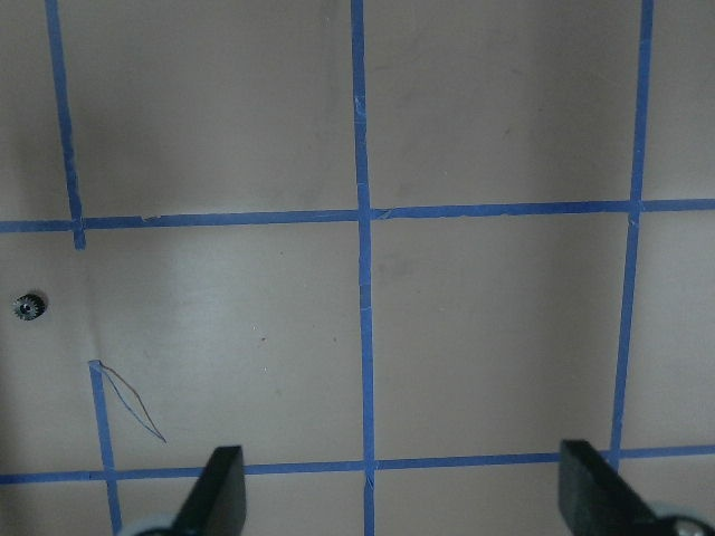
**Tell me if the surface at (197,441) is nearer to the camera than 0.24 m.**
No

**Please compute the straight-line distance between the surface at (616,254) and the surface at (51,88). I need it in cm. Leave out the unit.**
49.9

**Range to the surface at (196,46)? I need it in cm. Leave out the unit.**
41.8

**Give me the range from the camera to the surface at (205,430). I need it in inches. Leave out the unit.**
19.1

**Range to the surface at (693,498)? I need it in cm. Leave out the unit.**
51.3

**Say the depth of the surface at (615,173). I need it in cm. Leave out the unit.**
44.8

